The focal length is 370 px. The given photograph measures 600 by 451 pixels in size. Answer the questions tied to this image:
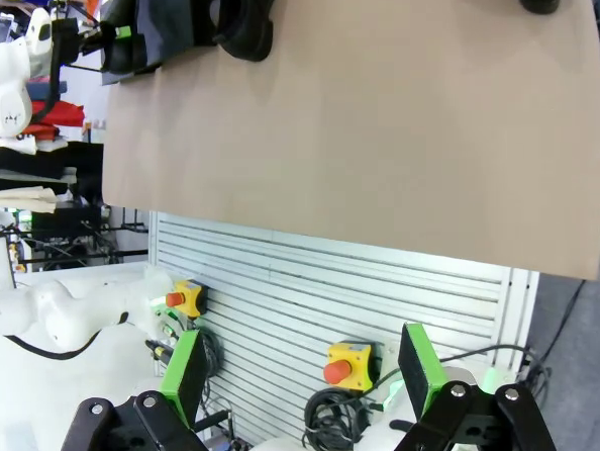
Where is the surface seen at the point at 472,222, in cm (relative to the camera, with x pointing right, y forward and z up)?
(21.0, 41.4, 0.4)

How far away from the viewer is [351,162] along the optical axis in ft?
1.677

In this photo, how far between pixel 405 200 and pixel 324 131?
16.2cm

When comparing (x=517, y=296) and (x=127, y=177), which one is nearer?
(x=517, y=296)

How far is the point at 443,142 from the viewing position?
0.429 metres

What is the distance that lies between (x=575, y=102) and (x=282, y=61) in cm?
45.2

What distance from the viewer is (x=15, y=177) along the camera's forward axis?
1476 millimetres

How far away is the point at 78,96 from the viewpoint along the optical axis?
351.6 cm

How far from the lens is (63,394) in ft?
3.992

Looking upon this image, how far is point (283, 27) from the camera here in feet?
1.873

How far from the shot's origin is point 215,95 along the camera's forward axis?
681mm

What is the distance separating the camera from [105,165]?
100.8cm

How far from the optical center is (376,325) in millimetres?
647

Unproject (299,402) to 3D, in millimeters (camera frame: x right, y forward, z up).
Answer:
(0, 768, -403)

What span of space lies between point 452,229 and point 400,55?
9.60 inches

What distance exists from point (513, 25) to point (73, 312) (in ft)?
3.347

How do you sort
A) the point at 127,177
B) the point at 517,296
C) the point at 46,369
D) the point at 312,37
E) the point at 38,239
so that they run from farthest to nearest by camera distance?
the point at 38,239 → the point at 46,369 → the point at 127,177 → the point at 312,37 → the point at 517,296

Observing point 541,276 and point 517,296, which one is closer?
point 517,296

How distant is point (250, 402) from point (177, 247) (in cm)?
47.9

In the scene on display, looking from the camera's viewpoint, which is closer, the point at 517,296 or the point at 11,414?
the point at 517,296

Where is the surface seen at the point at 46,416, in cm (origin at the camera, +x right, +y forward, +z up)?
(-106.9, 113.0, -80.1)

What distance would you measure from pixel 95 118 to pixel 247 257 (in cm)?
321.3

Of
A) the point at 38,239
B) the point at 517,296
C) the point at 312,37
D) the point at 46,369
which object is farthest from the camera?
the point at 38,239
